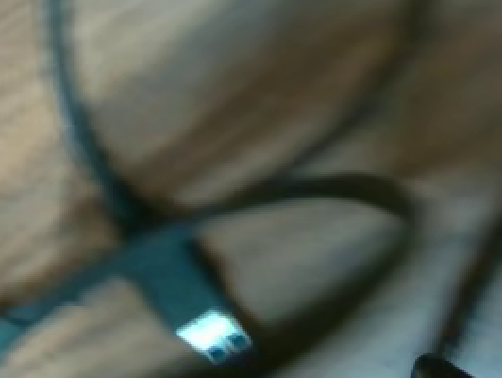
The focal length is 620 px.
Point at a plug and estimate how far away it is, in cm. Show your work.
Position in the image: (202, 324)
Edges: (150, 242), (233, 358)
Apparent size = sqrt((233 - 150)^2 + (358 - 242)^2) = 143 px
Physical size: about 3.4 cm
Distance = focal length * physical size / apparent size = 620 * 3.4 / 143 = 14.7 cm
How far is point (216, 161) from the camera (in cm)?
13.4
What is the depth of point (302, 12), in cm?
12.1
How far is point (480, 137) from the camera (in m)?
0.117
